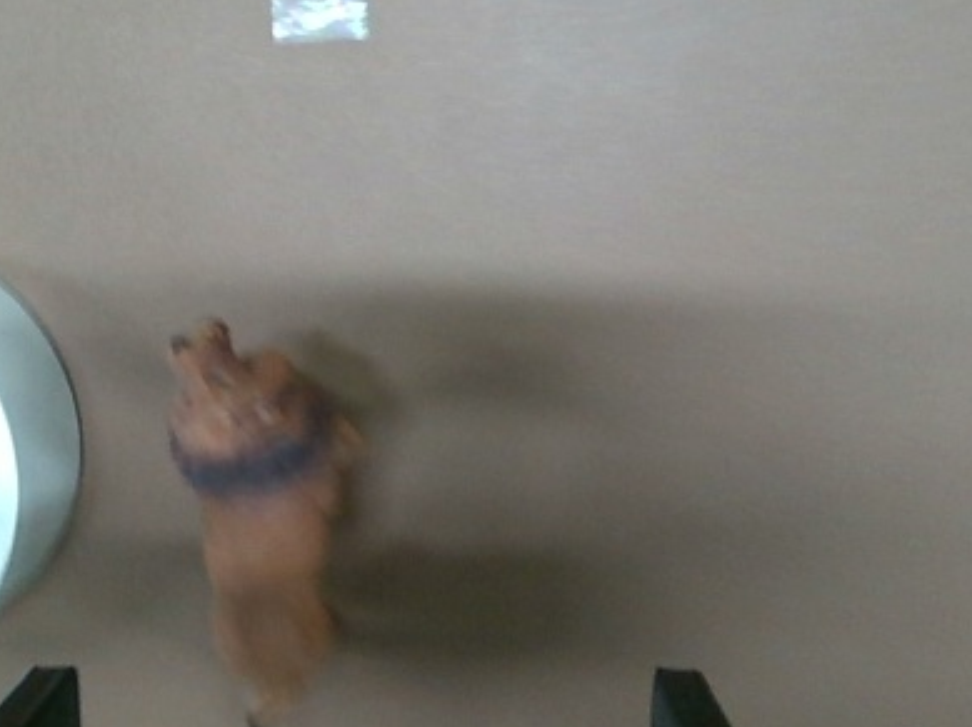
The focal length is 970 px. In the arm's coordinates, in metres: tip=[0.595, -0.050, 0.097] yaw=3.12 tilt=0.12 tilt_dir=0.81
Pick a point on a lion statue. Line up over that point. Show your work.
Lion statue: pixel (258, 525)
Spot straight below the gripper: (424, 479)
Error right in the picture ≈ -0.034 m
Error up in the picture ≈ 0.005 m (measured in the arm's xy plane; from this camera angle, the point appears below the landing spot)
Picture right, in the arm's axes = (cos(yaw), sin(yaw)) = (cos(3.12), sin(3.12)) = (-1.000, 0.022)
Picture up, in the arm's axes = (-sin(yaw), cos(yaw)) = (-0.022, -1.000)
Move = error right × picture right + error up × picture up = -0.034 × (-1.000, 0.022) + 0.005 × (-0.022, -1.000) = (0.034, -0.006) m
Target = tip + move = (0.595, -0.050) + (0.034, -0.006) = (0.629, -0.056) m
Length of the move = √(0.034² + (-0.006)²) = 0.035 m
Lined up to begin with (within 0.02 m)? 0.035 ≥ 0.02, so no
